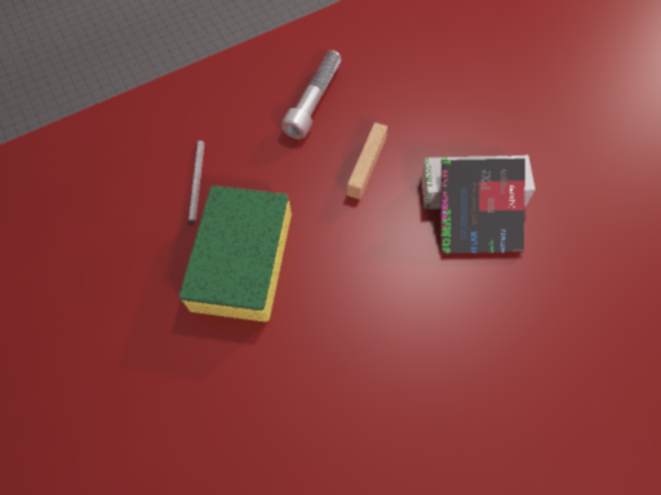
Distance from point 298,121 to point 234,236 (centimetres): 13 cm
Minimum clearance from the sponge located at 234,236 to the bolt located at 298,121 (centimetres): 7 cm
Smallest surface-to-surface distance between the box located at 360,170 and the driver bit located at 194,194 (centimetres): 13 cm
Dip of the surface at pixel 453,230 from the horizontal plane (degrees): 33 deg
